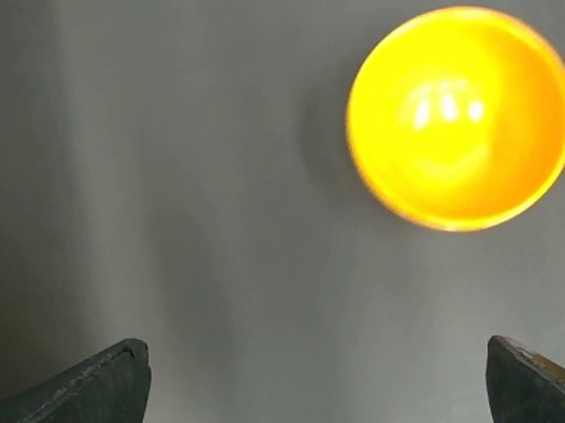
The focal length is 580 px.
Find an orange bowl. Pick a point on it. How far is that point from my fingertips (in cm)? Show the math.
Where the fingertips would meet: at (314, 351), depth ~ 14.9 cm
Orange bowl: at (463, 106), depth ~ 32.2 cm
Ahead = object depth - fingertip depth = 32.2 - 14.9 = 17.3 cm
Right of the fingertips ~ 8.4 cm
Down from the fingertips ~ -11.4 cm
Distance = sqrt(ahead**2 + right**2 + down**2) = sqrt(17.3**2 + 8.4**2 + (-11.4)**2) = 22.4 cm
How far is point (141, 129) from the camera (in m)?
0.36
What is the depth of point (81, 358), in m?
0.35
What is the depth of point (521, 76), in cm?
30.2
